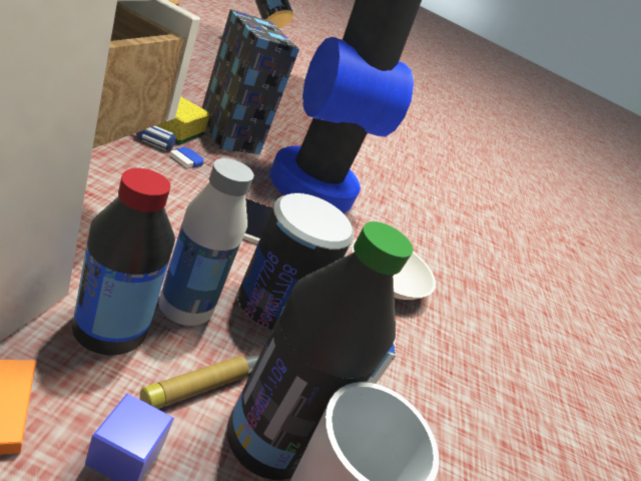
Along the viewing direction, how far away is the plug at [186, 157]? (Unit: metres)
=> around 0.616 meters
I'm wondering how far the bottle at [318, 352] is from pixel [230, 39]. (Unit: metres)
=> around 0.526 meters
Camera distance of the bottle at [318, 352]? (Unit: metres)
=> around 0.270 meters
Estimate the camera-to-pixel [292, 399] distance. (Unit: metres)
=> around 0.291 meters
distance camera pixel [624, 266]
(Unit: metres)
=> around 0.979 meters
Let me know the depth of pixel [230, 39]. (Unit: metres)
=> around 0.659 meters
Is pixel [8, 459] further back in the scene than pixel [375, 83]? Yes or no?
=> no
